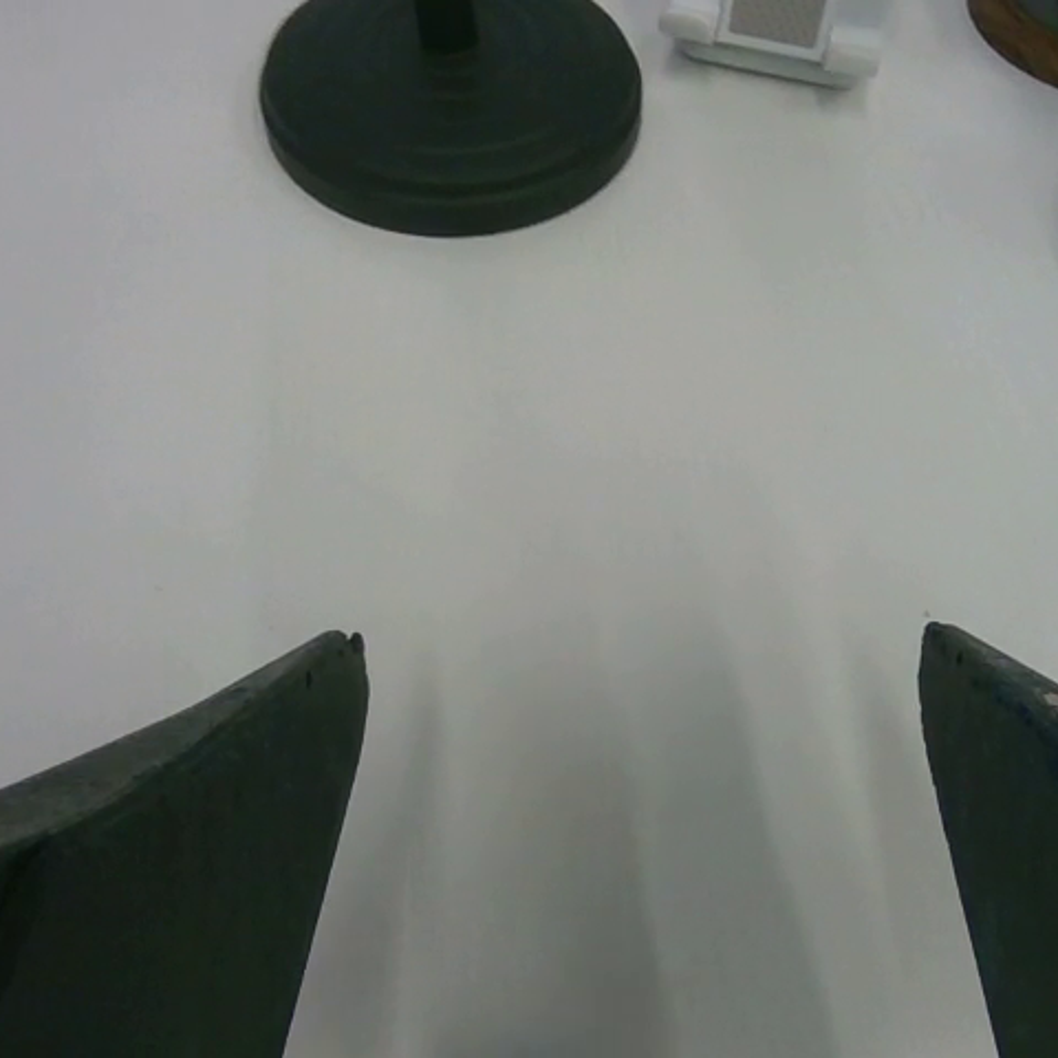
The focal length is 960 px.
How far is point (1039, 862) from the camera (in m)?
0.104
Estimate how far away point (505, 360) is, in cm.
24.5
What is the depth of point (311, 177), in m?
0.261
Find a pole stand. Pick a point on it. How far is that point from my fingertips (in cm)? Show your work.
Where the fingertips would meet: at (641, 651), depth: about 14.9 cm
Pole stand: at (448, 104), depth: about 26.7 cm
Forward = object depth - fingertip depth = 26.7 - 14.9 = 11.8 cm
Right of the fingertips: about -5.6 cm
Down from the fingertips: about -13.9 cm
Distance = sqrt(forward^2 + right^2 + down^2) = sqrt(11.8^2 + (-5.6)^2 + (-13.9)^2) = 19.1 cm
